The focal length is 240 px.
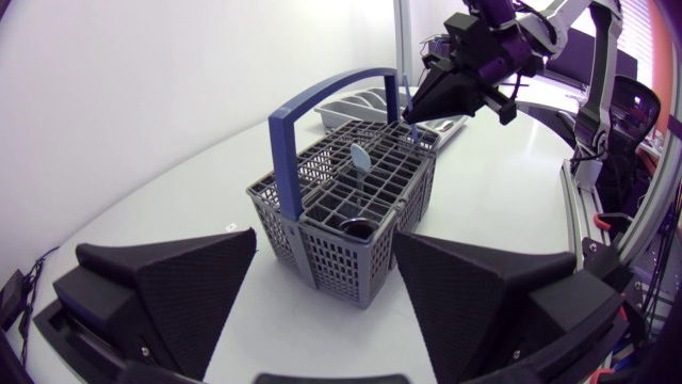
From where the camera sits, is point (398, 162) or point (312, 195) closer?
point (312, 195)

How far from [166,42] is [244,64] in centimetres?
27.1

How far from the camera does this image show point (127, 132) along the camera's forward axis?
1.514 feet

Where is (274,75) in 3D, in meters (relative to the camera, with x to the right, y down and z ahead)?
(-0.198, -0.346, 0.781)

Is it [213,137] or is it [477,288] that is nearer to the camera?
[477,288]

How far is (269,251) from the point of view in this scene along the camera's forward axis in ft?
1.062

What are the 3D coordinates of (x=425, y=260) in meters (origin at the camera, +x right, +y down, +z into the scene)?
(0.031, 0.029, 0.072)

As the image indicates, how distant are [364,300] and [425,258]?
0.599 ft

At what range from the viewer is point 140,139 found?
0.497m

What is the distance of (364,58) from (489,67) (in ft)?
3.428

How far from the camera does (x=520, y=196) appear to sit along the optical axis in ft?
1.130

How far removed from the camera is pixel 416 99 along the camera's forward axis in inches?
10.14

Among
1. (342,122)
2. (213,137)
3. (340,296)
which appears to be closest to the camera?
(340,296)

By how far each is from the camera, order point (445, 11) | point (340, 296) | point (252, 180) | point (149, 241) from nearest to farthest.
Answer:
point (340, 296)
point (149, 241)
point (252, 180)
point (445, 11)

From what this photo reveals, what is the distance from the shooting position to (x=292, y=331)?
0.221 metres

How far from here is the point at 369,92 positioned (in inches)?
29.90

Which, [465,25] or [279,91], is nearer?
[465,25]

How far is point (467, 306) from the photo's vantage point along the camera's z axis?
0.048 m

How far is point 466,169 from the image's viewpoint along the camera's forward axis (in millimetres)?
438

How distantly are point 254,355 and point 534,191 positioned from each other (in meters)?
0.528

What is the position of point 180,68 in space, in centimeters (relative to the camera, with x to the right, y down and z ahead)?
(-41.7, -29.2, 53.0)

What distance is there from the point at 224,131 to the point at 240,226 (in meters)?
0.441

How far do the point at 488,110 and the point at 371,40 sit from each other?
72.8 centimetres
